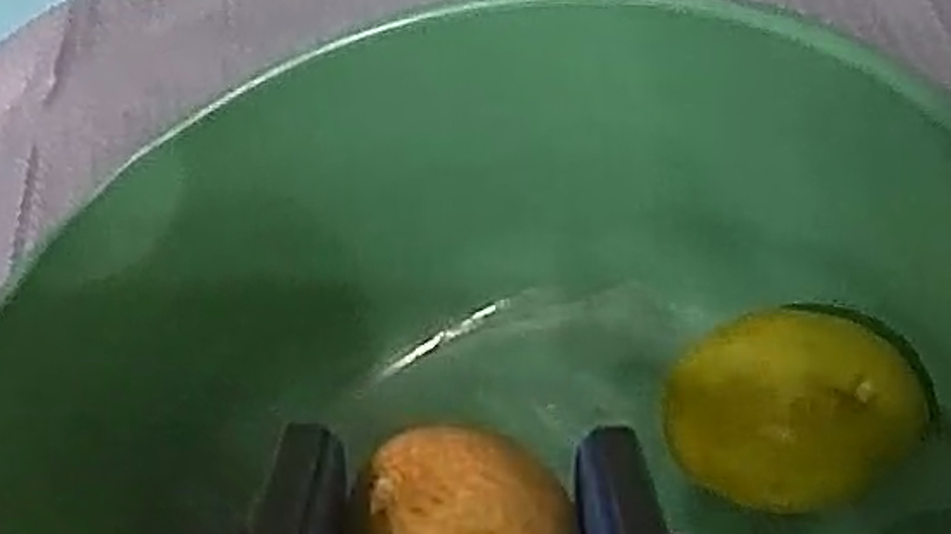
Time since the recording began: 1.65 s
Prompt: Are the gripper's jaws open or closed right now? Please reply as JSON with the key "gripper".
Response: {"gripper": "open"}

Prompt: What is the true 3D distance from the yellow fruit located at (792, 413) to the green bowl located at (549, 6)?
Response: 78 mm

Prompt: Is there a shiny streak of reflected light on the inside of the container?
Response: Yes, there is.

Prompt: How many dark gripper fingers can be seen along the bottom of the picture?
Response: There are two dark gripper fingers.

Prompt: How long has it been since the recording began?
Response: It has been 1.65 s since the recording began.

Prompt: Looking at the picture, what's the actual width of the yellow fruit located at (792, 413)?
Response: 39 mm

